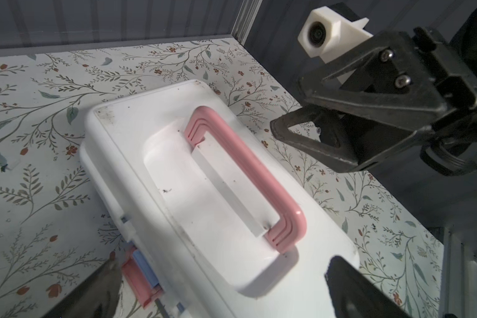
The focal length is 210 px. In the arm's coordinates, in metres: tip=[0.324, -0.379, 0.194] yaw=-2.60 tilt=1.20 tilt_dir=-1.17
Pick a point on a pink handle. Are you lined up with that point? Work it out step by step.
Pink handle: pixel (289, 229)
Going straight down, the gripper lands at: (195, 290)
Error right in the image ≈ 0.058 m
Error up in the image ≈ 0.033 m
Image right, in the arm's axes = (cos(yaw), sin(yaw)) = (cos(-2.60), sin(-2.60)) = (-0.857, -0.516)
Image up, in the arm's axes = (-sin(yaw), cos(yaw)) = (0.516, -0.857)
Move = error right × image right + error up × image up = 0.058 × (-0.857, -0.516) + 0.033 × (0.516, -0.857) = (-0.033, -0.058) m
New position = tip + move = (0.324, -0.379) + (-0.033, -0.058) = (0.291, -0.437) m
Length of the move = √((-0.033)² + (-0.058)²) = 0.067 m
Lined up (within 0.02 m)? 0.067 ≥ 0.02, so no
